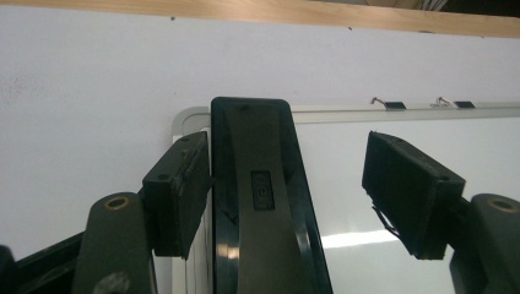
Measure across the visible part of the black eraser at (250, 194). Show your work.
Physical span: about 4.9 cm
Endpoints: (213, 195), (311, 194)
Apparent span = sqrt((311 - 213)^2 + (195 - 194)^2) = 98 px
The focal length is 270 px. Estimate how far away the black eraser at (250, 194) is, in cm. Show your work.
Depth = focal length * physical span / apparent span = 270 * 4.9 / 98 = 13.5 cm
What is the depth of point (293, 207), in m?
0.13
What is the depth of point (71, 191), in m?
0.15
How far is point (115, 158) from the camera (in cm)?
16.9
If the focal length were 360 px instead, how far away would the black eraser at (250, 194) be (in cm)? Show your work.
Depth = focal length * physical span / apparent span = 360 * 4.9 / 98 = 18.0 cm
